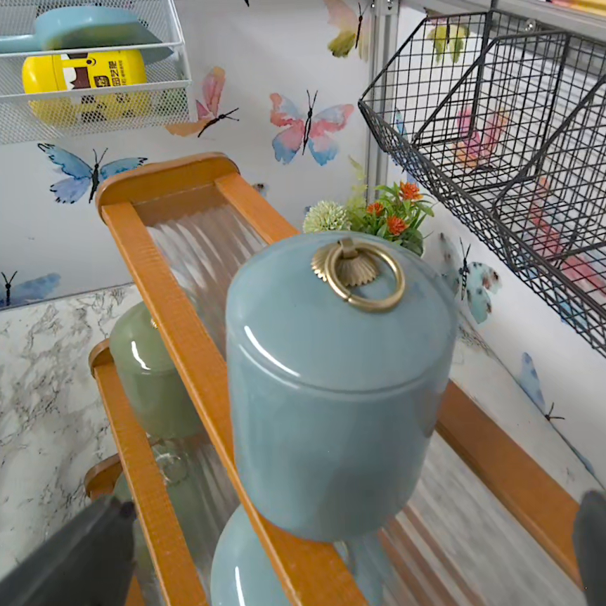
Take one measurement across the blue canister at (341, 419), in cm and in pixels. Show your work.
True size ≈ 9.6 cm
Edge pixels: (341, 233), (341, 538)
Size in the image = 538 - 233 = 305 px
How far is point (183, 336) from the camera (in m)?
0.241
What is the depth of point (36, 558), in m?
0.074
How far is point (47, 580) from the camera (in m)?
0.071
